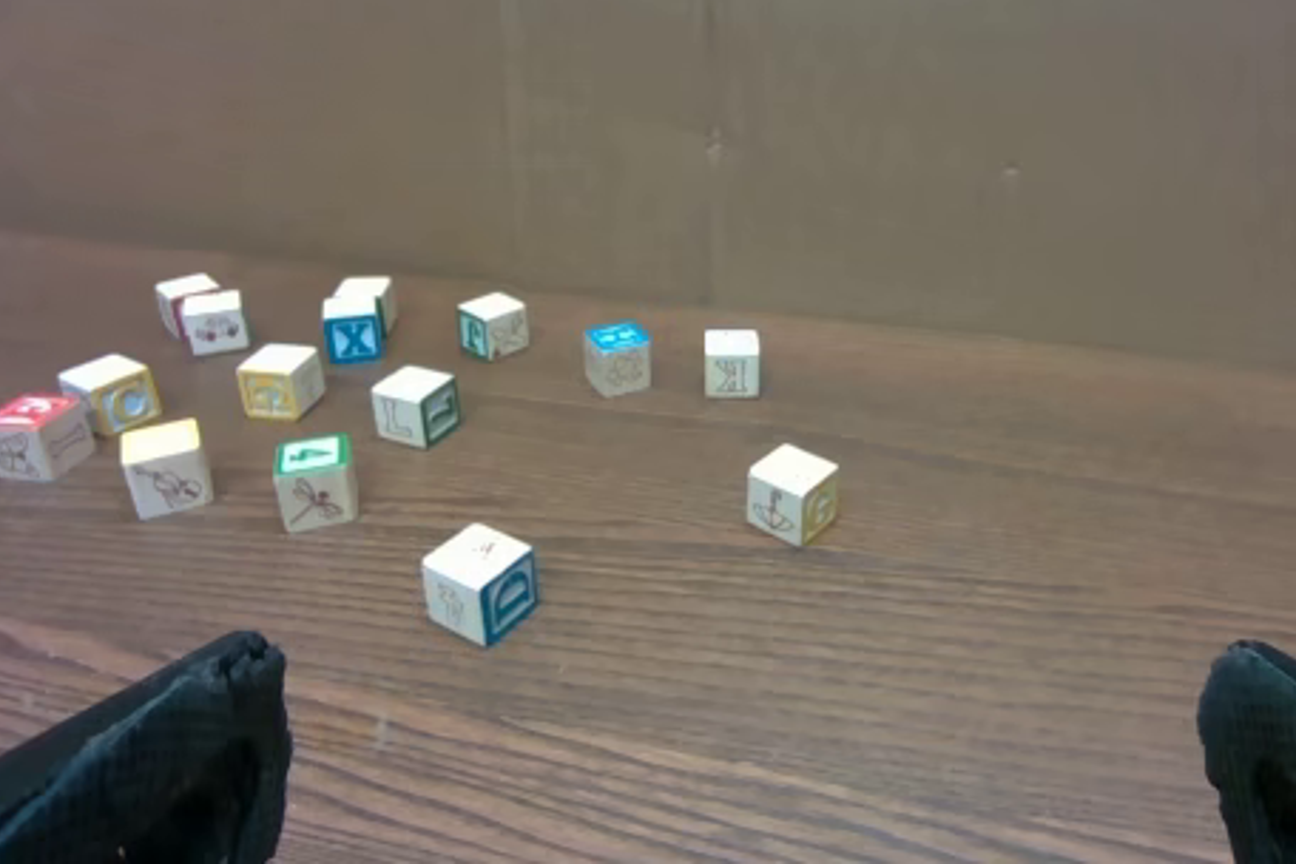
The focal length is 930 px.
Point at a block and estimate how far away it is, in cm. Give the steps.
Location: (478, 578)
Endpoints: (428, 558), (532, 610)
Span in the image = √((532 - 428)² + (610 - 558)²) = 116 px
True span ≈ 4.4 cm
Depth = focal length · true span / span in the image = 930 · 4.4 / 116 = 35.3 cm
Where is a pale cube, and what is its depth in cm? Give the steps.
Location: (38, 433)
Endpoints: (36, 396), (36, 478)
Span in the image = 478 - 396 = 82 px
True span ≈ 3.9 cm
Depth = focal length · true span / span in the image = 930 · 3.9 / 82 = 44.2 cm
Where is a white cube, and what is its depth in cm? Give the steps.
Location: (163, 450)
Endpoints: (156, 425), (175, 511)
Span in the image = √((175 - 156)² + (511 - 425)²) = 88 px
True span ≈ 4.1 cm
Depth = focal length · true span / span in the image = 930 · 4.1 / 88 = 43.3 cm
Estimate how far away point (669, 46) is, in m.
0.590
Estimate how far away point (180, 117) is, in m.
0.701
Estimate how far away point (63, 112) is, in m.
0.726
